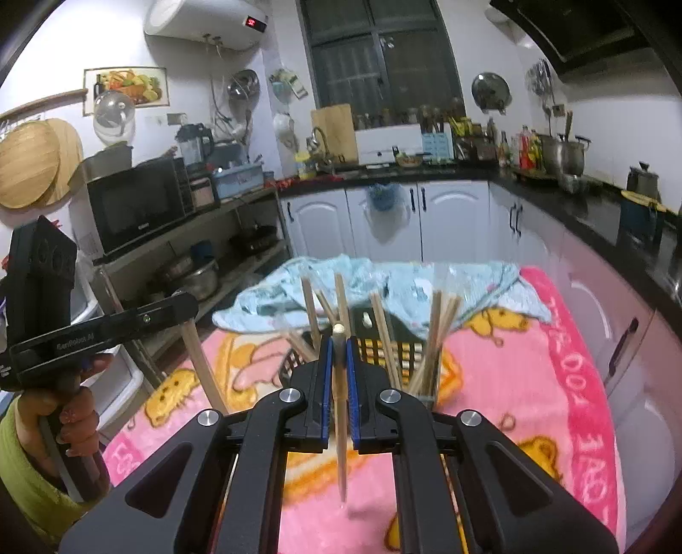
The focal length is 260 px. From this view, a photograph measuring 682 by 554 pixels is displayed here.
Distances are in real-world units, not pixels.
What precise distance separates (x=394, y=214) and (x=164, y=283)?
4.100ft

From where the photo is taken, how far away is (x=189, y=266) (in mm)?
1043

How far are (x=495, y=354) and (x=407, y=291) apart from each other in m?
0.230

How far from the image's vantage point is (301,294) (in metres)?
0.605

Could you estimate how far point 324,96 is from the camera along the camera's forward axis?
5.884 feet

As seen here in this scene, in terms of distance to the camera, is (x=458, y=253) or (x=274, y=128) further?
(x=274, y=128)

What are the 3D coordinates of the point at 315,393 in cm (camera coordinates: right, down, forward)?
(-0.8, 3.8, 8.2)

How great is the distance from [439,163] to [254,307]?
156.0 cm

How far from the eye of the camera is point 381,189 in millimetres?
1328

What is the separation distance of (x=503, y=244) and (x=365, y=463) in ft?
3.902

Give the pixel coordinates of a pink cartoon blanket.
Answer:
(567, 384)

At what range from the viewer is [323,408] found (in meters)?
0.075

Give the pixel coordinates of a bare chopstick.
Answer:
[341, 439]

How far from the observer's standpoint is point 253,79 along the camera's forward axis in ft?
4.484

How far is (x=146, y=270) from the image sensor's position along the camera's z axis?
105.0cm

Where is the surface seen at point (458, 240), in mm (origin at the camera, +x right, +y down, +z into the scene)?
(690, -226, 1396)

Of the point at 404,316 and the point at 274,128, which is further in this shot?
the point at 274,128

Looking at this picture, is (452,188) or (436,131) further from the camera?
(436,131)

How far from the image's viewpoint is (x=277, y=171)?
5.818 ft
